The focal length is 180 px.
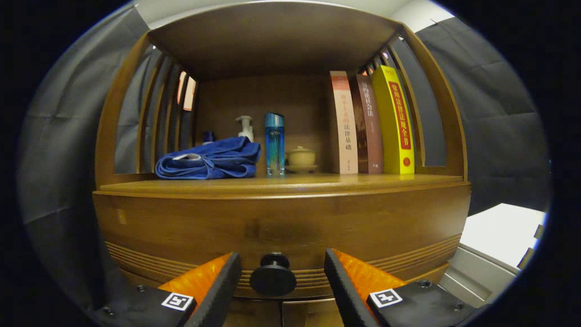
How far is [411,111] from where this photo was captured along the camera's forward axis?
312mm

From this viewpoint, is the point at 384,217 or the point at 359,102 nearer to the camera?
the point at 384,217

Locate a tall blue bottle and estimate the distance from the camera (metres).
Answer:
(275, 144), 0.501 metres

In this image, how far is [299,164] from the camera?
0.479 metres

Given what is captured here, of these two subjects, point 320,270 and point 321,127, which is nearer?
point 320,270

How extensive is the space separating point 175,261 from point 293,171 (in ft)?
1.249

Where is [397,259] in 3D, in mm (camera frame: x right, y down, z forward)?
(139, 133, 173)

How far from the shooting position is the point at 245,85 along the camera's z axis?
567mm

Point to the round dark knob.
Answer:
(272, 275)

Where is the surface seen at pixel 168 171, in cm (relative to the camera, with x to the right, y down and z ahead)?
(-22.3, 1.0, 28.7)

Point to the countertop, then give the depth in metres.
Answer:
(279, 186), 0.183 metres

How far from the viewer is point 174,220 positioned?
0.167m

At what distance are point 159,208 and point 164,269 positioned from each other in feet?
0.319

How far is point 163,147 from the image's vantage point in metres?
0.380

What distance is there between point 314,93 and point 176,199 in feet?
1.803

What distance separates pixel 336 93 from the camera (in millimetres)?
390

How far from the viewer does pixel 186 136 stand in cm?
49.6

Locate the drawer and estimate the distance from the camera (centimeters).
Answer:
(279, 227), 17.0 centimeters

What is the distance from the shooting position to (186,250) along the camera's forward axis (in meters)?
0.164

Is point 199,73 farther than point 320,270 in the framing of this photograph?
Yes

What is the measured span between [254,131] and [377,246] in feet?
1.611

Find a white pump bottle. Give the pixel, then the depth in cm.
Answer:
(245,128), 52.0 cm

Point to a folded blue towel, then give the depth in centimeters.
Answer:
(209,160), 28.7 centimeters
